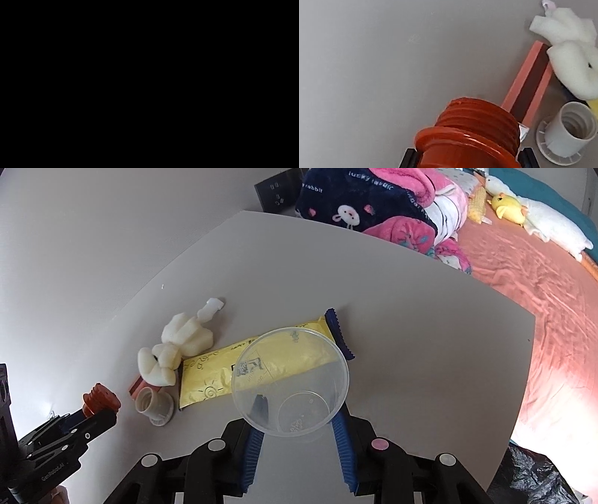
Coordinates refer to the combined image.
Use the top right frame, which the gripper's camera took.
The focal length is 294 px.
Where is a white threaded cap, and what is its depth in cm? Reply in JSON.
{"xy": [566, 132], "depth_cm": 14.3}
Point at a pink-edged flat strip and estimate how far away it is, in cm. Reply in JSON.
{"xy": [528, 84], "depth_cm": 16.3}
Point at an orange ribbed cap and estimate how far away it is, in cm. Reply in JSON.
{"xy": [466, 153], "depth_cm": 9.8}
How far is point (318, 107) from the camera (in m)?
0.151
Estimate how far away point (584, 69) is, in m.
0.152
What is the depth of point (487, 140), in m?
0.099
